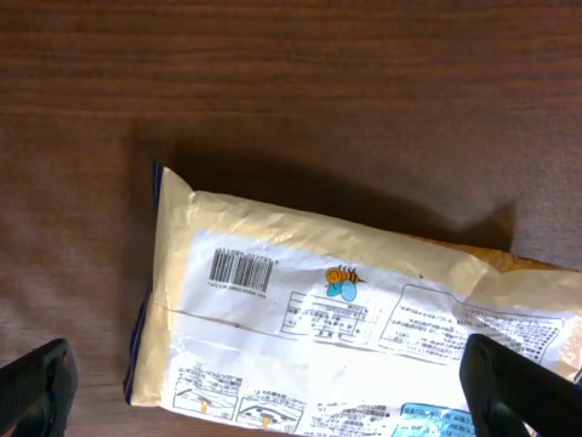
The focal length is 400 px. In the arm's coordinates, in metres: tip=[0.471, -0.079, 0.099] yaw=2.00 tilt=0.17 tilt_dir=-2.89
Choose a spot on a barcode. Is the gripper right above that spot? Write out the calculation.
Barcode: pixel (241, 268)
Going straight down, the gripper lands at: (265, 250)
Gap right in the picture ≈ -0.009 m
Gap up in the picture ≈ -0.008 m
Picture right, in the arm's axes = (cos(yaw), sin(yaw)) = (cos(2.00), sin(2.00)) = (-0.416, 0.909)
Picture up, in the arm's axes = (-sin(yaw), cos(yaw)) = (-0.909, -0.416)
Move = gap right × picture right + gap up × picture up = -0.009 × (-0.416, 0.909) + (-0.008) × (-0.909, -0.416) = (0.011, -0.005) m
New position = tip + move = (0.471, -0.079) + (0.011, -0.005) = (0.482, -0.084) m
Length of the move = √(0.011² + (-0.005)²) = 0.012 m
Lined up (within 0.02 m)? 0.012 < 0.02, so yes
